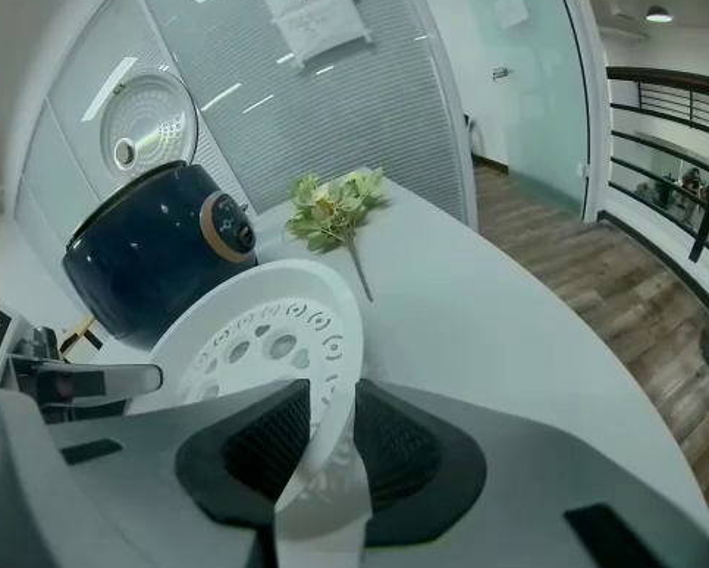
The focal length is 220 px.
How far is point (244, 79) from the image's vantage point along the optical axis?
0.684 metres

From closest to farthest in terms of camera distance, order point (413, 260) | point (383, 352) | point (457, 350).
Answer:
point (457, 350) → point (383, 352) → point (413, 260)

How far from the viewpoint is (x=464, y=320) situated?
0.177 metres

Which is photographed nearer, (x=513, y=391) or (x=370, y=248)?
(x=513, y=391)

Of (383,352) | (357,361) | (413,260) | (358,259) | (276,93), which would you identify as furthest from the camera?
(276,93)

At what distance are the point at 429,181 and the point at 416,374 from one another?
1110mm

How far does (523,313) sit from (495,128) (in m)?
2.536

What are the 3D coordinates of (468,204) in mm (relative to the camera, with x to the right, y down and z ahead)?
(629, -422, 1109)

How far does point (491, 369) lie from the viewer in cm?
14.0

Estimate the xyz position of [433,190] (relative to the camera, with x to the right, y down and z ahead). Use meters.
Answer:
(0.417, -0.480, 1.071)

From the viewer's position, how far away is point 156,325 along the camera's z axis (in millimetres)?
212

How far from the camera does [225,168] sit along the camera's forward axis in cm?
92.9

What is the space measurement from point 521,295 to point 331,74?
107.7cm

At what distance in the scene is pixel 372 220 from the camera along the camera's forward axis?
0.378 meters

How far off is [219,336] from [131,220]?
16.3cm

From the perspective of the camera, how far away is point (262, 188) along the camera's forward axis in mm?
1018

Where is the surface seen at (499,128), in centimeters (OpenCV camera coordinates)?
(142.2, -144.5, 165.8)

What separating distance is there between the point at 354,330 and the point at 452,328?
9.3 centimetres

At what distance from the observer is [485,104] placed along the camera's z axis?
1.661 m

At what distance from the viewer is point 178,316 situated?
8.78 inches

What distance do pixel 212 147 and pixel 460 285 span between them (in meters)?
1.234

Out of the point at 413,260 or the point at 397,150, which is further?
the point at 397,150

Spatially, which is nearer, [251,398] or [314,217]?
[251,398]
